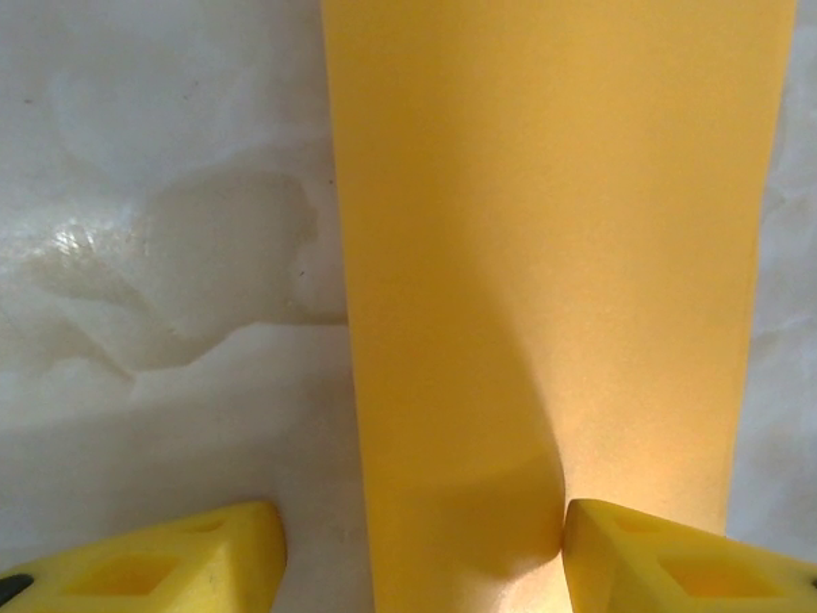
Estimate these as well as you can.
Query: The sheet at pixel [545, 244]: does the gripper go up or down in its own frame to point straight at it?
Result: up
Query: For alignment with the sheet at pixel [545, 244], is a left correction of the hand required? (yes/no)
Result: No.
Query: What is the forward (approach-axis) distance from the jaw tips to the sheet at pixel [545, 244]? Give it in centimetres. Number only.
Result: 1.7
